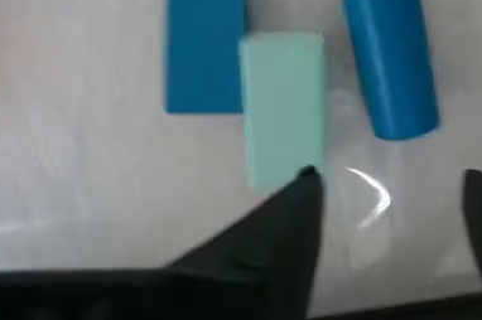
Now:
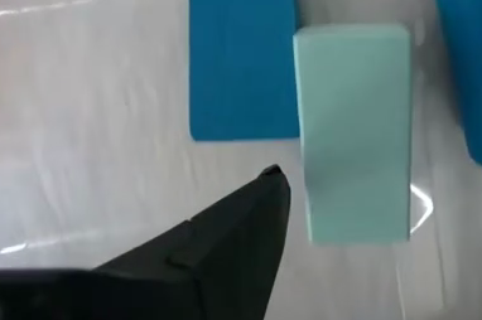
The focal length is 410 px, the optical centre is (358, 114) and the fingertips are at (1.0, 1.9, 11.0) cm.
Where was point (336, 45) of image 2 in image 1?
[270, 47]
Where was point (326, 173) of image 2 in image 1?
[265, 139]
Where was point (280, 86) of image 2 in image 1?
[232, 75]
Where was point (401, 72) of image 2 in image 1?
[318, 72]
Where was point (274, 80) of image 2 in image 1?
[227, 71]
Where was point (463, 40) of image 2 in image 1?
[364, 49]
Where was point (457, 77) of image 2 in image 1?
[360, 71]
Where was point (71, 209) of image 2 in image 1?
[61, 168]
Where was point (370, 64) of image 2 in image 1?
[294, 61]
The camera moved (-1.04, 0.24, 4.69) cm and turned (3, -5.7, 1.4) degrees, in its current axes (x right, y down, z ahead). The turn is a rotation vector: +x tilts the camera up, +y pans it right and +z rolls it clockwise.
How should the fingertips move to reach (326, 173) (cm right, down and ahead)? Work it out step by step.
Same point in image 1: (265, 139)
Lens distortion: small
With the camera's turn undone = (265, 139) rotated by (-3, 5.7, -1.4) degrees = (308, 162)
Shift in x = 308 - 326 = -18 px
Pixels from centre = 308 - 358 = -50 px
Depth = (focal length * move right - pixels from centre * move ahead) / shift = (410 * (-1.04) - (-50) * 4.69) / (-18) = (-426.4 - (-234.5)) / (-18) = -191.9 / (-18) = 10.7 cm
Right of the camera = (x - centre x) * depth / focal length = (326 - 358) * 10.7 / 410 = -0.8 cm
Down from the camera = (y - centre y) * depth / focal length = (173 - 114) * 10.7 / 410 = 1.5 cm
From the fingertips = (right, down, depth) - fingertips = (-0.8, 1.5, 10.7) - (1.0, 1.9, 11.0) = (-1.8, -0.4, -0.3) cm
Between the fingers? yes
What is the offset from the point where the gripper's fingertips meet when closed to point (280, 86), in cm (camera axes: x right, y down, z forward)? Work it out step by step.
Same point in image 1: (232, 75)
Lens distortion: small
With the camera's turn undone = (232, 75) rotated by (-3, 5.7, -1.4) degrees = (275, 100)
Shift in y = 100 - 86 = 14 px
Pixels from centre = 100 - 114 = -14 px
Depth = (focal length * move down - pixels from centre * move ahead) / shift = (410 * 0.24 - (-14) * 4.69) / 14 = (98.4 - (-65.66)) / 14 = 164.06 / 14 = 11.7 cm
Right of the camera = (x - centre x) * depth / focal length = (280 - 358) * 11.7 / 410 = -2.2 cm
Down from the camera = (y - centre y) * depth / focal length = (86 - 114) * 11.7 / 410 = -0.8 cm
From the fingertips = (right, down, depth) - fingertips = (-2.2, -0.8, 11.7) - (1.0, 1.9, 11.0) = (-3.2, -2.7, 0.7) cm
Between the fingers? no
